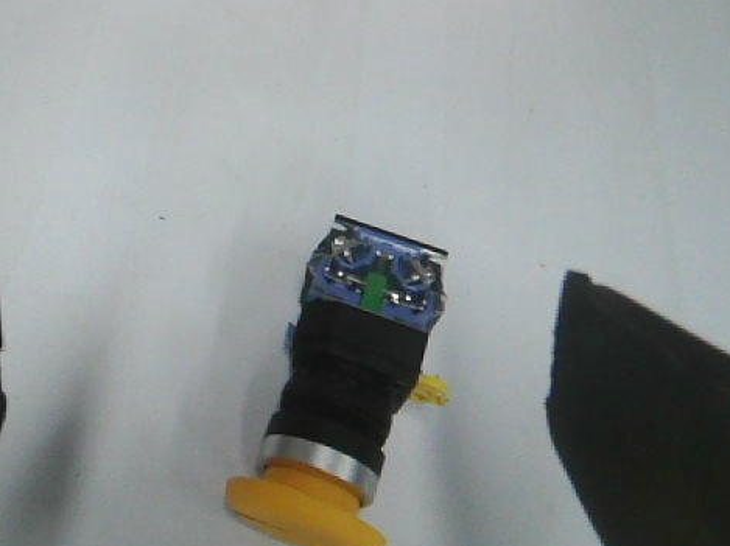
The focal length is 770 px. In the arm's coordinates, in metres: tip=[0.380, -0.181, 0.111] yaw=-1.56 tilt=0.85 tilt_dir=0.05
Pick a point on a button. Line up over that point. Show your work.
Button: pixel (352, 406)
Where the gripper would land: (274, 450)
Offset right in the image ≈ 0.019 m
Offset up in the image ≈ 0.010 m
Image right, in the arm's axes = (cos(yaw), sin(yaw)) = (cos(-1.56), sin(-1.56)) = (0.011, -1.000)
Image up, in the arm's axes = (-sin(yaw), cos(yaw)) = (1.000, 0.011)
Move = offset right · image right + offset up · image up = 0.019 · (0.011, -1.000) + 0.010 · (1.000, 0.011) = (0.010, -0.019) m
New position = tip + move = (0.380, -0.181) + (0.010, -0.019) = (0.390, -0.200) m
Length of the move = √(0.010² + (-0.019)²) = 0.021 m
Lined up to begin with (within 0.02 m)? 0.021 ≥ 0.02, so no
